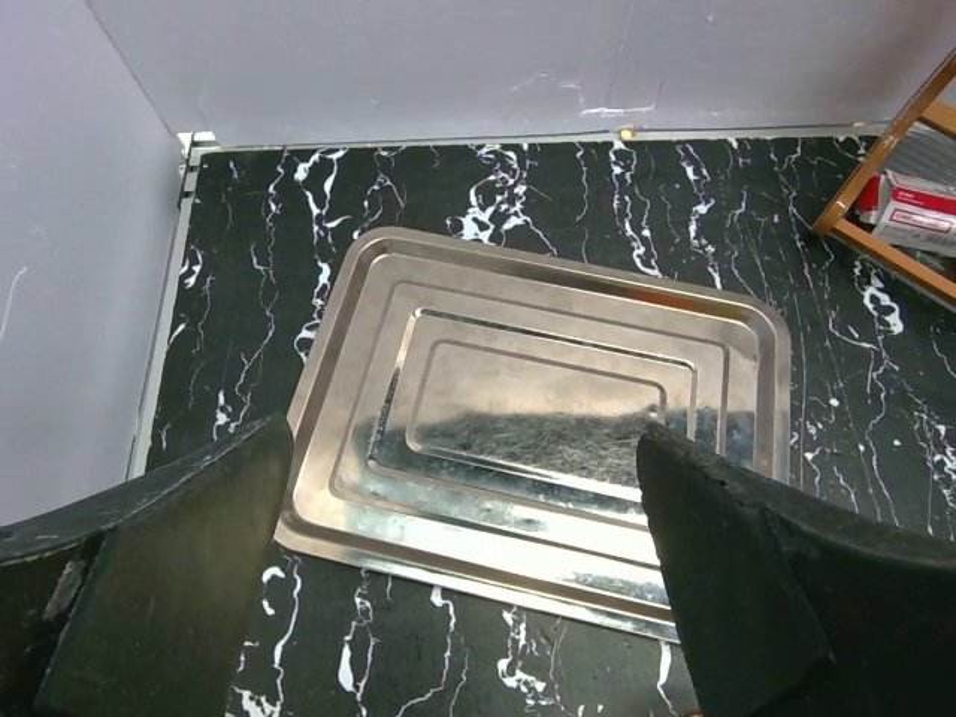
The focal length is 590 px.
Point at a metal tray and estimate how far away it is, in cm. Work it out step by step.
Pixel: (480, 389)
Edges: (501, 599), (580, 265)
Size in the image = √((580 − 501)² + (599 − 265)²) = 343 px
True size ≈ 25.4 cm
Depth = focal length × true size ÷ size in the image = 590 × 25.4 ÷ 343 = 43.7 cm
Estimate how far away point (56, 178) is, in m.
0.377
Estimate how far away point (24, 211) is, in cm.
34.9
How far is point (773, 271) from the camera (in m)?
0.473
